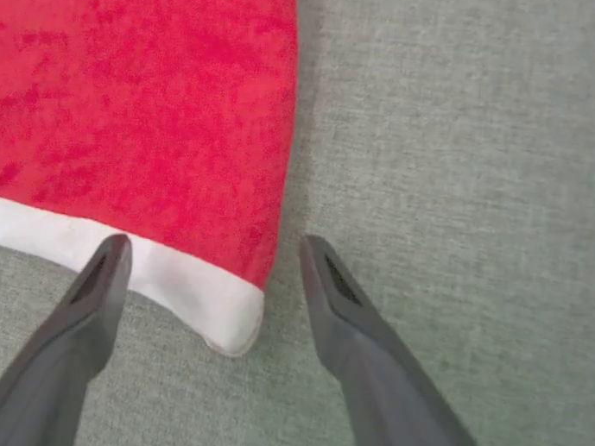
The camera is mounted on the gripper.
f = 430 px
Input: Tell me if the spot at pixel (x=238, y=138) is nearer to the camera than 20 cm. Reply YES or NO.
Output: YES
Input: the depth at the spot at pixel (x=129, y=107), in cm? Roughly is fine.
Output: around 13 cm
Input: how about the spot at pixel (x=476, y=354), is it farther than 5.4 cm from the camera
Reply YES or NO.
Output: YES
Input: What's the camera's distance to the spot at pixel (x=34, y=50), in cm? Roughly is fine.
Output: around 13 cm
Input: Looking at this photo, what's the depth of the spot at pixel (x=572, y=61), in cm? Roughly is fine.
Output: around 13 cm
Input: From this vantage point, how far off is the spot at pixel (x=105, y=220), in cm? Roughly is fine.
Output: around 12 cm
